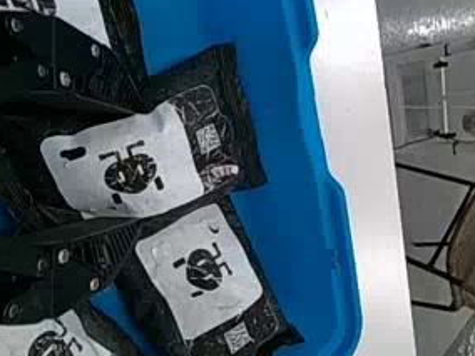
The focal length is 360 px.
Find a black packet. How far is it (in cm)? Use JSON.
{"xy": [191, 281], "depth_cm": 20.5}
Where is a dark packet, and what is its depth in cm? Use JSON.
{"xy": [79, 340], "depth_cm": 17.7}
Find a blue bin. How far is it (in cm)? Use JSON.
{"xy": [204, 7], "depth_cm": 22.7}
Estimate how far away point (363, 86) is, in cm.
36.0
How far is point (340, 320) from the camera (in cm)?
24.4
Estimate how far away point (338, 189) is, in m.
0.22
